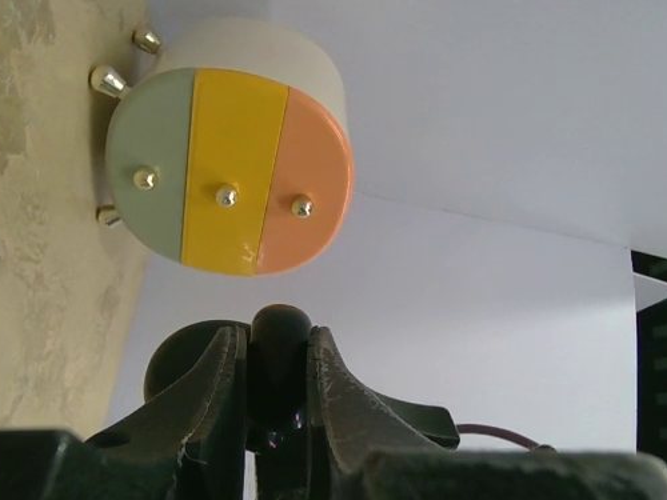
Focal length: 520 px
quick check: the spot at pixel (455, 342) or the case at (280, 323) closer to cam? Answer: case at (280, 323)
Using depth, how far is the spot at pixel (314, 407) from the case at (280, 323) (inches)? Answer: 2.2
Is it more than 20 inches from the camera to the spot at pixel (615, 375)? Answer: yes
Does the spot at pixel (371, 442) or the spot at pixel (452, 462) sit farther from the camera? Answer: spot at pixel (371, 442)
